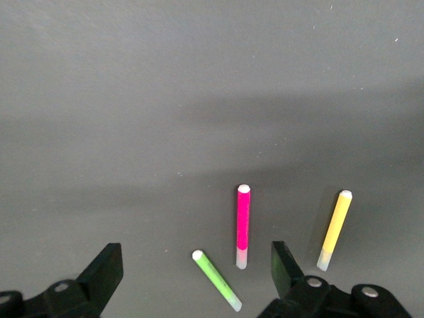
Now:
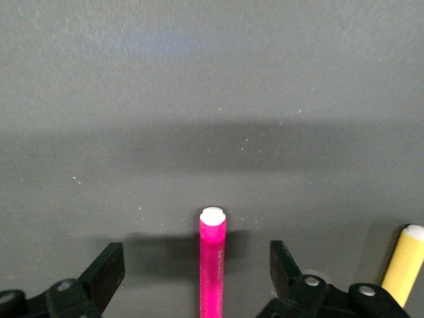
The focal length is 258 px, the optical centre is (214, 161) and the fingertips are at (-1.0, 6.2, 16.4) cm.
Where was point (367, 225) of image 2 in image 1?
[320, 194]
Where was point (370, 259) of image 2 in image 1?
[320, 220]
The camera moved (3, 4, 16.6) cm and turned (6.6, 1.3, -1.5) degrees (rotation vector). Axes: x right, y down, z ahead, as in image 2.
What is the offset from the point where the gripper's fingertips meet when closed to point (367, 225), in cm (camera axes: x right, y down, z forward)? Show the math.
Same point in image 1: (320, 194)
Lens distortion: small
Corrected for the turn = (320, 194) rotated by (-6.6, -1.3, 1.5) degrees = (314, 227)
Parallax in x = 314 - 367 = -53 px
Pixels from centre = 314 - 214 = 100 px
Depth = (focal length × move right - pixels from centre × move ahead) / parallax = (258 × 3 - 100 × 16.6) / (-53) = (774 - 1660) / (-53) = -886 / (-53) = 16.7 cm
Right of the camera ≈ 10.1 cm
Down from the camera ≈ 4.2 cm
Offset = (right, down, depth) - fingertips = (10.1, 4.2, 16.7) - (-1.0, 6.2, 16.4) = (11.1, -2.0, 0.3) cm
Between the fingers? no
